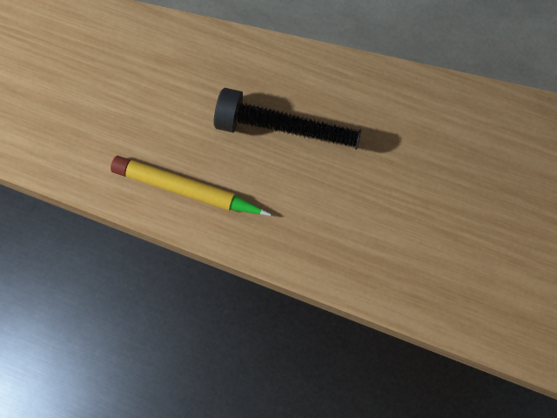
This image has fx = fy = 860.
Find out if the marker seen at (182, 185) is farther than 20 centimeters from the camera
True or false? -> true
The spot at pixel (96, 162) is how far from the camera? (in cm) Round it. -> 63
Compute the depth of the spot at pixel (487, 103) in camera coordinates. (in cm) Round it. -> 64
